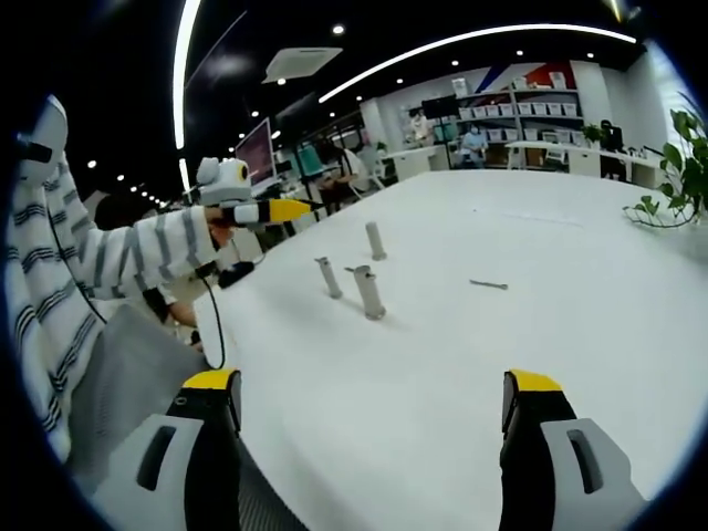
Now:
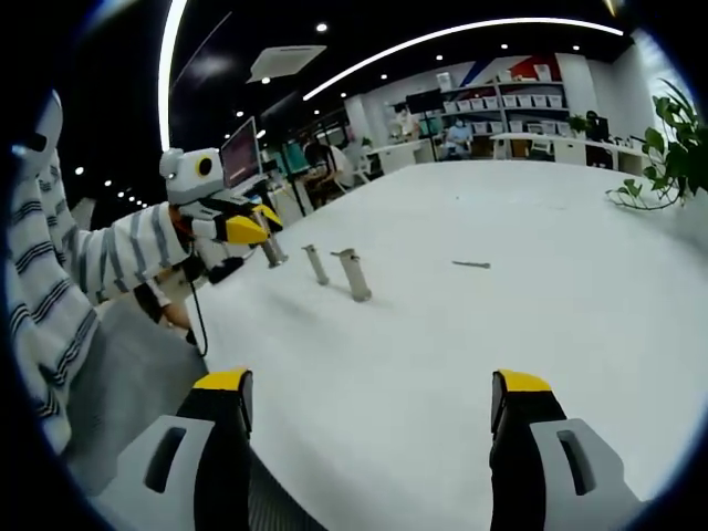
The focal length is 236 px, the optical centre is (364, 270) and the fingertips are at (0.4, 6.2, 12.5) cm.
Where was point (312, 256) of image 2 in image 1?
[325, 268]
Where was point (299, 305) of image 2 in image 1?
[310, 317]
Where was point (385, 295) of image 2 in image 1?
[399, 314]
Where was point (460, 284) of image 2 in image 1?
[475, 303]
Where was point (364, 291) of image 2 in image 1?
[378, 309]
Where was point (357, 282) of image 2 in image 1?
[371, 300]
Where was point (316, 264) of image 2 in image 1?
[329, 278]
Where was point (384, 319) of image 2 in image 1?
[397, 337]
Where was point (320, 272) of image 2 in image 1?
[333, 286]
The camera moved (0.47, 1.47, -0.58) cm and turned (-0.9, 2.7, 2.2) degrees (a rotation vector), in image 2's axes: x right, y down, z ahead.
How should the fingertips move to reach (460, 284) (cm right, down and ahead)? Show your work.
Match in image 1: (475, 303)
Lens distortion: too large to triangulate
Depth by eye ≈ 26.3 cm
Right of the camera ≈ 11.3 cm
Down from the camera ≈ 1.6 cm
Offset = (right, down, depth) - fingertips = (11.3, 1.6, 26.3) - (0.4, 6.2, 12.5) = (10.9, -4.6, 13.8) cm
Between the fingers? no
